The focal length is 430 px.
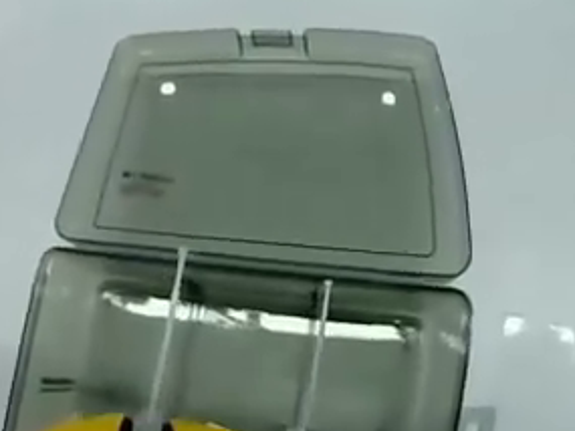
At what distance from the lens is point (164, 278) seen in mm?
170

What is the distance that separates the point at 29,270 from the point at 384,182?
0.589ft

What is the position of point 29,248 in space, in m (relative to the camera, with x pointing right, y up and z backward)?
(-0.136, -0.018, -0.196)

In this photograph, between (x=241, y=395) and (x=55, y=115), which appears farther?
(x=55, y=115)

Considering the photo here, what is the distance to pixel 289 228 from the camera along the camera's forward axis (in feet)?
0.544

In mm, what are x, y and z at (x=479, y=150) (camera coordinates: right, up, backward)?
(103, 33, -207)

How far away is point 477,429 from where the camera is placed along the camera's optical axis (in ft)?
0.533

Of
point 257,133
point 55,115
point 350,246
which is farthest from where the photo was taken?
point 55,115

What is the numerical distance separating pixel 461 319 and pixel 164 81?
0.167 m

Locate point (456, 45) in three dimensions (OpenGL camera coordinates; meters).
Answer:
(0.109, 0.099, -0.230)

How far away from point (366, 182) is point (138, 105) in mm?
111

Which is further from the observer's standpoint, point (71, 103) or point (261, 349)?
point (71, 103)

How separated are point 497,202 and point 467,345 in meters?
0.092

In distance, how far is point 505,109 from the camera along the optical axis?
0.215 meters

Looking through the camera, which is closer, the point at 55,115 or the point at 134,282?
the point at 134,282

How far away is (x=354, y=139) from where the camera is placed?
0.183 meters

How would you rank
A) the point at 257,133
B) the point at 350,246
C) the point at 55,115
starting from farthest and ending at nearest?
the point at 55,115 → the point at 257,133 → the point at 350,246

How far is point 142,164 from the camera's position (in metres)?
0.179

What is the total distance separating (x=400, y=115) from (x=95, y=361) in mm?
178

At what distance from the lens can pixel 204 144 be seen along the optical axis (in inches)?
7.22

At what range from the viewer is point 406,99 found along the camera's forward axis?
18.9cm

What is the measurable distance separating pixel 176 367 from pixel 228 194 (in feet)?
0.258

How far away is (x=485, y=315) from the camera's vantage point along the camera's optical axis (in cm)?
18.0
